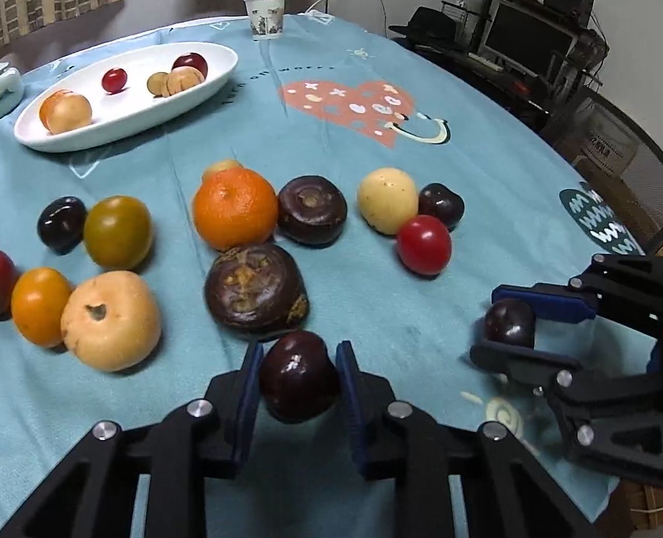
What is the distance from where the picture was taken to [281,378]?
10.4cm

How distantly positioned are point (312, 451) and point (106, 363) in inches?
3.47

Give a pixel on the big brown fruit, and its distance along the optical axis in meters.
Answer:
(256, 284), 0.125 meters

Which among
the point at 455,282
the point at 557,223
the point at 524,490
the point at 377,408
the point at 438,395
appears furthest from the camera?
the point at 557,223

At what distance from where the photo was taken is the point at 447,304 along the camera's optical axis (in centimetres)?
16.4

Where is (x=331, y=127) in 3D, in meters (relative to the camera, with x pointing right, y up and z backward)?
(0.002, 0.121, -0.255)

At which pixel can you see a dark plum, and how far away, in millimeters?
(299,377), 105 millimeters

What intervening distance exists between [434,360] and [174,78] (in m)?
0.292

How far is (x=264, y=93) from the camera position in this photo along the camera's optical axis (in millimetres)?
283

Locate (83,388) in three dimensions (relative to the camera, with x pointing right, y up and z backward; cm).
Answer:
(-10.7, -5.4, -10.1)

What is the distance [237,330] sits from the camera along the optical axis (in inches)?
4.76

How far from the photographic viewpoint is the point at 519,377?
0.380 ft

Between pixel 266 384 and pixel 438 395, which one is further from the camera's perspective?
pixel 438 395

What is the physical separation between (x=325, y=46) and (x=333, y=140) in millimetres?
303

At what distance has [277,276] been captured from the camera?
0.130 meters

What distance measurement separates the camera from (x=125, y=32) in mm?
688

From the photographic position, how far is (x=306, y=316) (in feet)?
0.482

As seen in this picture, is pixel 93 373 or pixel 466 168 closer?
pixel 93 373

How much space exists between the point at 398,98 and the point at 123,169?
11.36 inches
